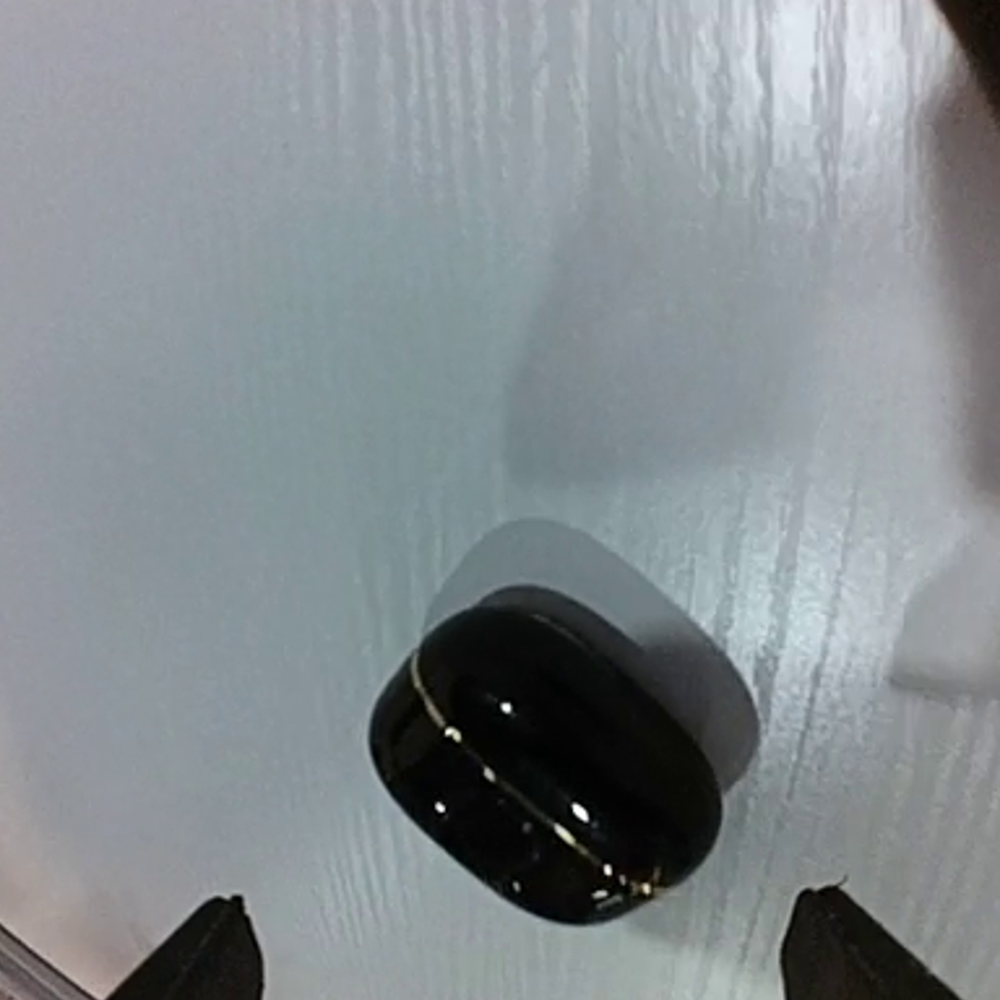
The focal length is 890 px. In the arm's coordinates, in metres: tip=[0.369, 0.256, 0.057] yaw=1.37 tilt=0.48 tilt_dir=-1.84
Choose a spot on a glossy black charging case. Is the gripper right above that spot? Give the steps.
Glossy black charging case: at (522, 748)
Spot straight below the gripper: (611, 806)
Gap right in the picture ≈ -0.013 m
Gap up in the picture ≈ 0.007 m
Picture right, in the arm's axes = (cos(yaw), sin(yaw)) = (cos(1.37), sin(1.37)) = (0.199, 0.980)
Picture up, in the arm's axes = (-sin(yaw), cos(yaw)) = (-0.980, 0.199)
Move = gap right × picture right + gap up × picture up = -0.013 × (0.199, 0.980) + 0.007 × (-0.980, 0.199) = (-0.009, -0.011) m
New position = tip + move = (0.369, 0.256) + (-0.009, -0.011) = (0.360, 0.245) m
Length of the move = √((-0.009)² + (-0.011)²) = 0.014 m
Lined up (within 0.02 m)? 0.014 < 0.02, so yes
